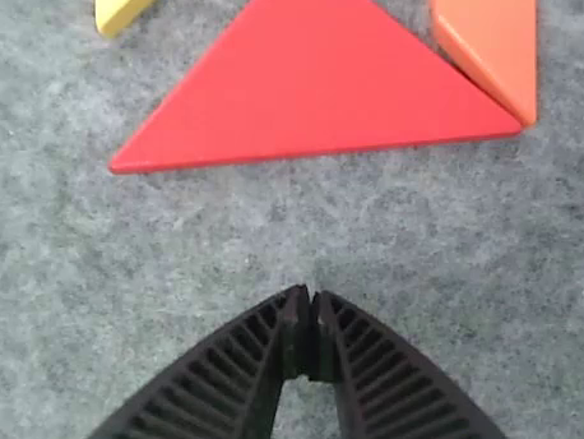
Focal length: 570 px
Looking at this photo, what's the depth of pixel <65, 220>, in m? 0.135 m
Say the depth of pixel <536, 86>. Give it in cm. 13.8 cm
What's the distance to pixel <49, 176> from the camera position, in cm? 13.6 cm
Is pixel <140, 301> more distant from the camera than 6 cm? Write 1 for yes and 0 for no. 1
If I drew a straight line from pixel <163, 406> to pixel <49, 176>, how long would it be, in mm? 69 mm
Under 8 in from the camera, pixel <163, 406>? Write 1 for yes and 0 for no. 1
